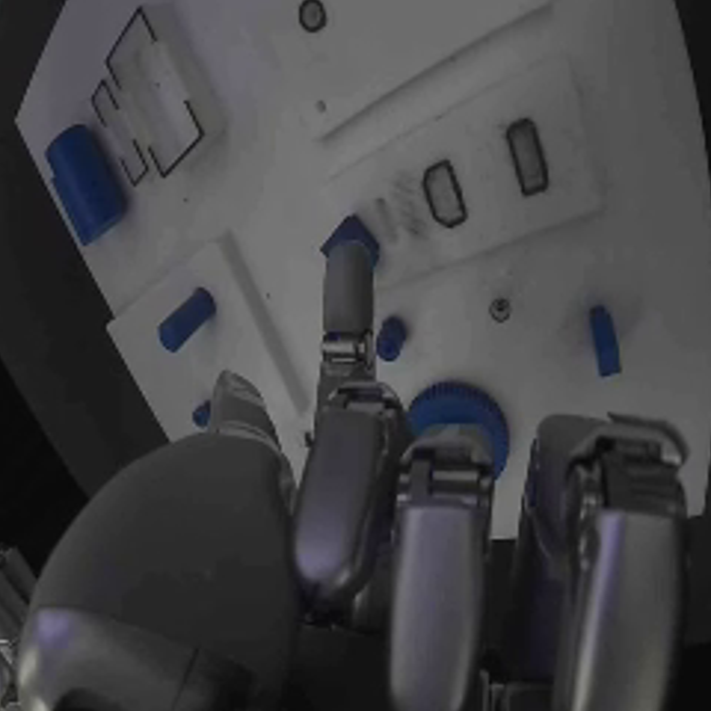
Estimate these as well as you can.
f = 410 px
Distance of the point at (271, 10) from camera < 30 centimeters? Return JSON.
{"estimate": true}
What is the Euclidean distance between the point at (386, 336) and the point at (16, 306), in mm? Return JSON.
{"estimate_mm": 414}
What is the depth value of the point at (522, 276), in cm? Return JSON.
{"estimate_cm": 17.2}
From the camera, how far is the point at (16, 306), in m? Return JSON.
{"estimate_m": 0.338}
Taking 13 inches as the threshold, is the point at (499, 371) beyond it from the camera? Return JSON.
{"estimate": false}
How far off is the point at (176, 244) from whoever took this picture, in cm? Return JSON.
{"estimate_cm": 22.6}
